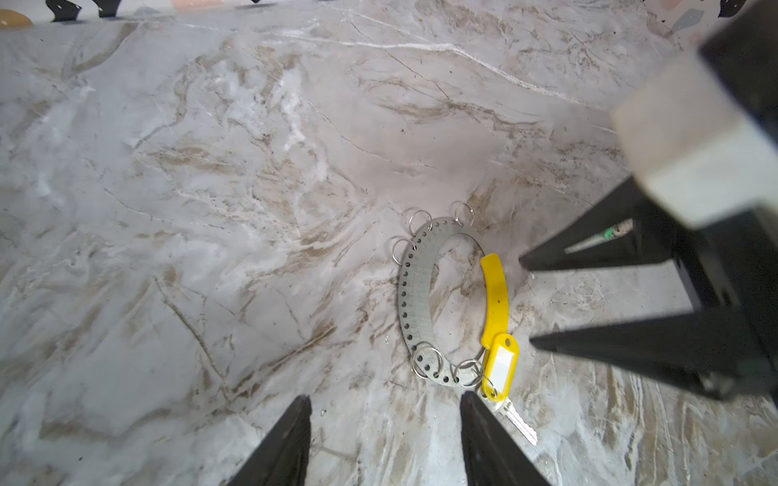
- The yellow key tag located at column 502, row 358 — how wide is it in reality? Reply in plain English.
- The yellow key tag located at column 502, row 358: about 2.3 centimetres.
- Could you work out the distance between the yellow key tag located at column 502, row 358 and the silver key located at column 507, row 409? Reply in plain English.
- The distance is about 3.4 centimetres.
